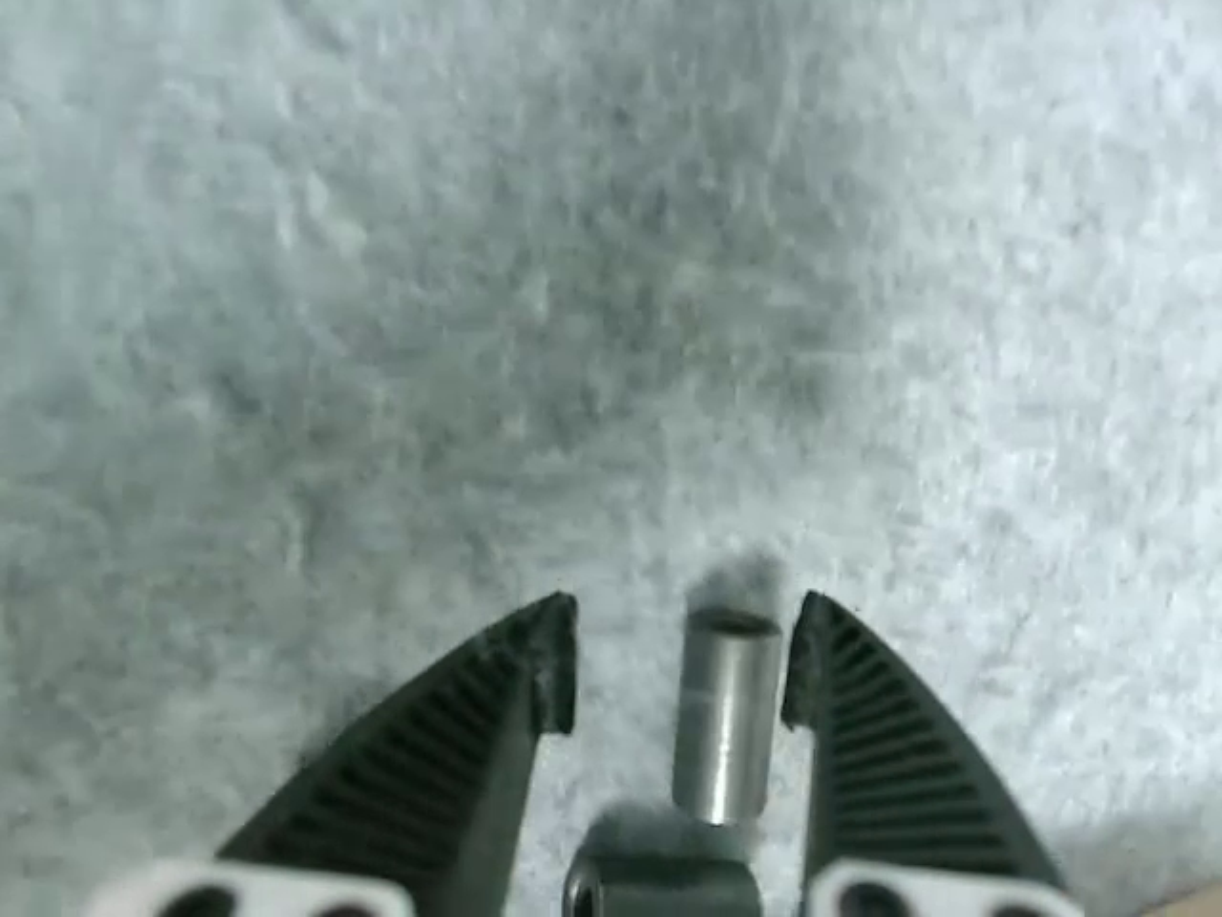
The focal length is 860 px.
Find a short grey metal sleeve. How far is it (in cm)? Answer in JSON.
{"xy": [732, 648], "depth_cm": 15.1}
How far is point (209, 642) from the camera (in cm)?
13.3
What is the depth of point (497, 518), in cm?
14.8
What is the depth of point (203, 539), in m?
0.131
